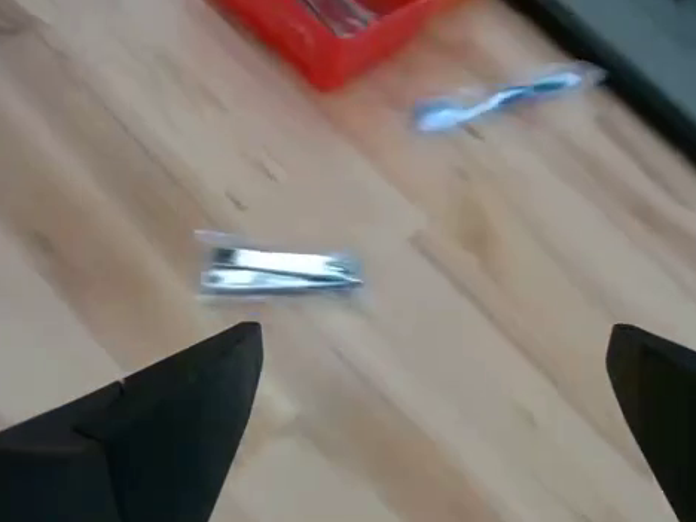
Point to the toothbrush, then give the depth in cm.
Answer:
(498, 98), 34.3 cm

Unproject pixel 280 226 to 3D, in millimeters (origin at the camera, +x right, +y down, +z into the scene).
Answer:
(-37, -19, 272)

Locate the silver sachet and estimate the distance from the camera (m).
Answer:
[280,269], 0.260 m

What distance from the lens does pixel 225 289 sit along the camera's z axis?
25.0 centimetres

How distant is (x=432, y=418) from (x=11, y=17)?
334 mm

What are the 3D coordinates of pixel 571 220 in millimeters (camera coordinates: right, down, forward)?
(151, -27, 312)

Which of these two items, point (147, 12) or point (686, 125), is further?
point (686, 125)

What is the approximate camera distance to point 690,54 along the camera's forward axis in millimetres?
1830

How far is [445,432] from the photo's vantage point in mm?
238

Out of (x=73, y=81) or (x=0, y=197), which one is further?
(x=73, y=81)

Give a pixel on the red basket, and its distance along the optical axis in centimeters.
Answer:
(324,29), 27.0 centimeters

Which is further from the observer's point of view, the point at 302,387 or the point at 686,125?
the point at 686,125

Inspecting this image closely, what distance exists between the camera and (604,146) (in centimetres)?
35.0

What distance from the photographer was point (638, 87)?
1.222 ft

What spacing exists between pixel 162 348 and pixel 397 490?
0.421 feet

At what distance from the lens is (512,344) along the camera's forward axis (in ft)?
0.870

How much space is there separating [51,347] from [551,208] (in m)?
0.292

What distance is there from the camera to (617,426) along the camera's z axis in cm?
25.5

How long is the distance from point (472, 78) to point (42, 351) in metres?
0.317

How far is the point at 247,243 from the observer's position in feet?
0.867
